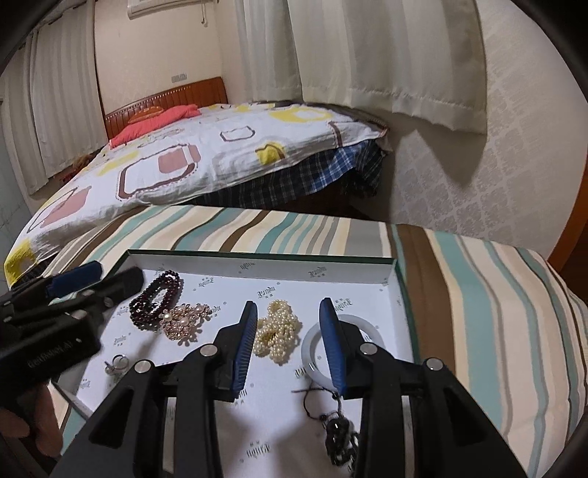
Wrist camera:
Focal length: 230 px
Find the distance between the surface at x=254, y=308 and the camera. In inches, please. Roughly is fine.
Somewhere near 4 inches.

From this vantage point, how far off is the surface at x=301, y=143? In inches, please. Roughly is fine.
The surface at x=301, y=143 sits about 24 inches away.

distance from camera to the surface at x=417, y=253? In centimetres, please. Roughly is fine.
25 centimetres, roughly.

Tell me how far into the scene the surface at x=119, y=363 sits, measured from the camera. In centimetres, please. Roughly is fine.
Approximately 16 centimetres.

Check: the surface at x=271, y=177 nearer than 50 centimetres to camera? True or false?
False

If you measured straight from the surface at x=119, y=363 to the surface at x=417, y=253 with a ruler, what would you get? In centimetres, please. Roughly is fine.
Around 37 centimetres, point to point.

